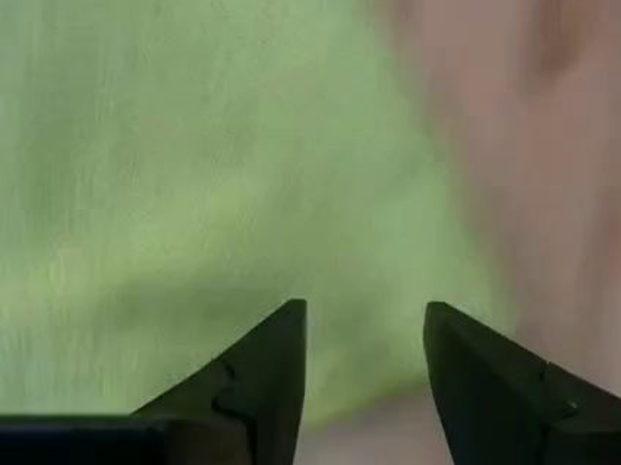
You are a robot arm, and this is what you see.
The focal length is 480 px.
> What distance is the surface at (x=497, y=262) from the camera at, in centimetres? Say it as you would aloud.
thirteen centimetres
> What distance is the surface at (x=393, y=125) from the camera at, in centimetres? Say it as you would aloud.
thirteen centimetres
> What distance is the surface at (x=517, y=367) from the camera at, in centimetres? Say it as you would aloud.
seven centimetres
> What distance is the surface at (x=397, y=448) from the camera at, in centimetres? Say it as you would aloud.
thirteen centimetres
